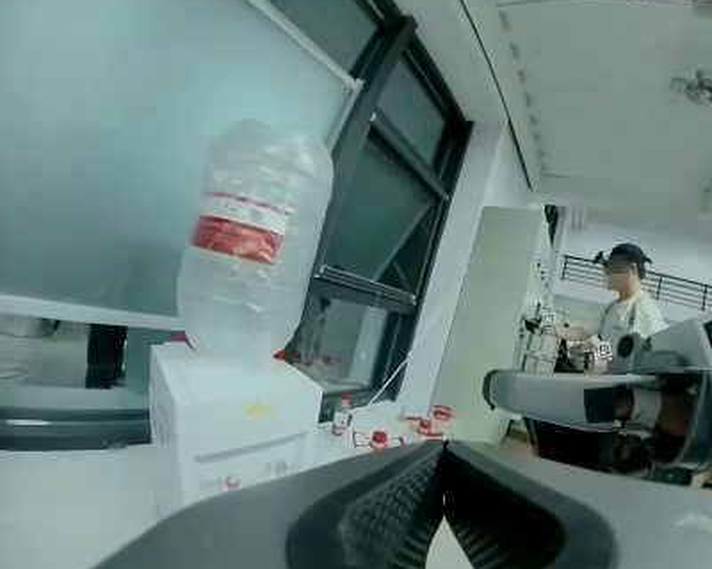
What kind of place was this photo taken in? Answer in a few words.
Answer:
An indoor room with windows
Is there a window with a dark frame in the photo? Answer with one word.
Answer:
Yes
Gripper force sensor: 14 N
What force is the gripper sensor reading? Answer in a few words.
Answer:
14 N
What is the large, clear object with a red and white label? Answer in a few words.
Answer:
A large water bottle
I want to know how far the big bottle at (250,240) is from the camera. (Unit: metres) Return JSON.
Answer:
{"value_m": 0.47}
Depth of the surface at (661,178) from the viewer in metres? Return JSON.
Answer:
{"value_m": 1.40}
